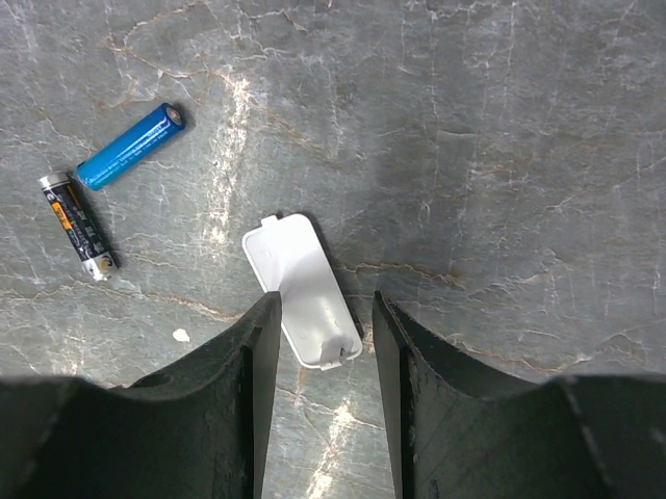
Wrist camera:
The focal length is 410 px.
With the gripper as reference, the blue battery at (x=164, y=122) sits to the left.
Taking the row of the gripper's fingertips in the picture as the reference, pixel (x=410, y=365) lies below it.
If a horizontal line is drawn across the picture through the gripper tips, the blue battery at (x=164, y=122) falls above it.
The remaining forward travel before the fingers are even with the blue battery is 3.6 centimetres.
